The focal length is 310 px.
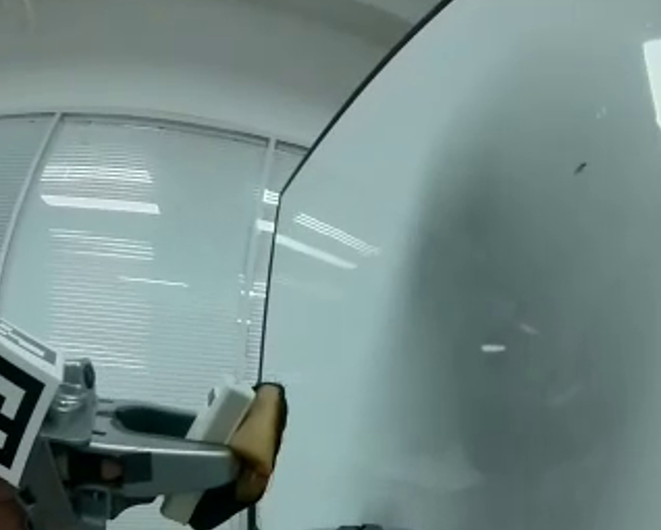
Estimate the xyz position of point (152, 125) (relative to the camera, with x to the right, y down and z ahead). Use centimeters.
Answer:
(-91.2, -75.7, 158.9)

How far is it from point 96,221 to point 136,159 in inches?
14.19

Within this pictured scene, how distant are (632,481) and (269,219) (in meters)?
1.621

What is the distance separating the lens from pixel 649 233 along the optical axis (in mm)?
134

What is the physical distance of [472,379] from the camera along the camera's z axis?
0.220m

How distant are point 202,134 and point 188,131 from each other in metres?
0.075

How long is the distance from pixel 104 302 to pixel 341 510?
4.519 feet

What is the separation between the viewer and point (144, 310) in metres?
1.296

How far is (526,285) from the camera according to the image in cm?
20.1

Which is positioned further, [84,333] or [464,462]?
[84,333]

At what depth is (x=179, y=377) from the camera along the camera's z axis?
1243mm

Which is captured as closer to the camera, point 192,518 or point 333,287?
point 192,518

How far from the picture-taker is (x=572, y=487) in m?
0.122

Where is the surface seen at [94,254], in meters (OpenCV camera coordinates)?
(-1.057, -0.104, 1.313)

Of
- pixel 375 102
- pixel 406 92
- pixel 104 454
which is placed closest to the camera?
pixel 104 454

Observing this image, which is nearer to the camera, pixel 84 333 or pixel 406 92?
pixel 406 92

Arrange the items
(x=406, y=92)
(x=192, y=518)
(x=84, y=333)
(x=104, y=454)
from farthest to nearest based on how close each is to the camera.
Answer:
(x=84, y=333)
(x=406, y=92)
(x=192, y=518)
(x=104, y=454)

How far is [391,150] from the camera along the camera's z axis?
43.0 cm

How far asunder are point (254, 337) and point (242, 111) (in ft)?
4.092

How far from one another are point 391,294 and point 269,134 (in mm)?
1630

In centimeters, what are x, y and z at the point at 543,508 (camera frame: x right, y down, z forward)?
(13.6, 14.7, 13.1)

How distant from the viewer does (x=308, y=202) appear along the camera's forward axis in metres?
0.693

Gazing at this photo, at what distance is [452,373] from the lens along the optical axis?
0.788ft
